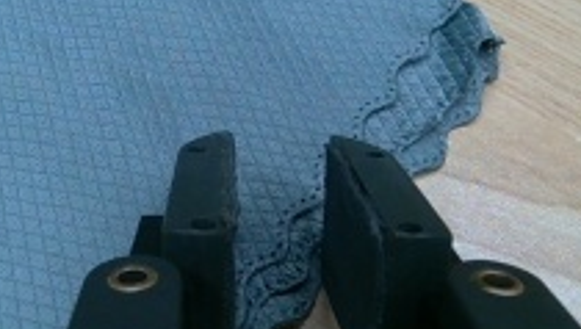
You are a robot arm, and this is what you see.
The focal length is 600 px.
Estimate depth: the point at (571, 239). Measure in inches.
Around 4.6 in.

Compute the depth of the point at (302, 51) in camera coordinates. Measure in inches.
Around 5.3 in.

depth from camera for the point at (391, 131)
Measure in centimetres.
Around 12.5 cm.

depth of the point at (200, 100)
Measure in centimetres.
Around 12.5 cm.

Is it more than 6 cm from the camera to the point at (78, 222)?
Yes.

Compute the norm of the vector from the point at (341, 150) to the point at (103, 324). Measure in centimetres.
Around 4.6 cm.

